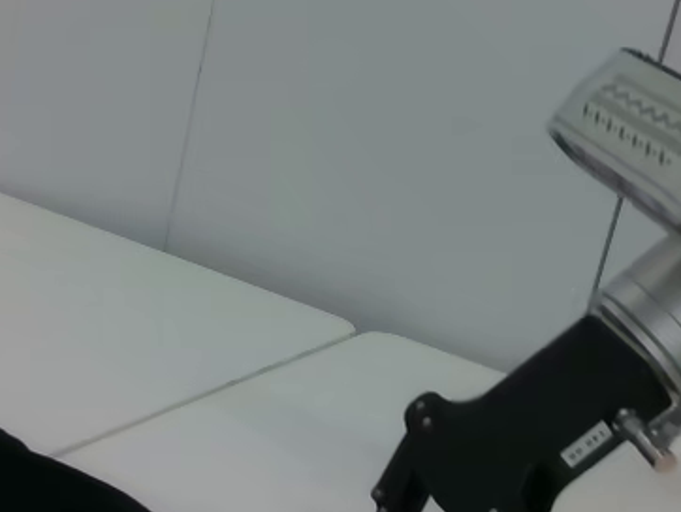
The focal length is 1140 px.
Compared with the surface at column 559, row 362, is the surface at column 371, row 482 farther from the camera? yes
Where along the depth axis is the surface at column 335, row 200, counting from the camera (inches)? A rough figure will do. 38 inches
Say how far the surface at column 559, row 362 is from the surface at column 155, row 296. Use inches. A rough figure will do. 19 inches
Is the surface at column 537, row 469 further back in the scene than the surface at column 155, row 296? no
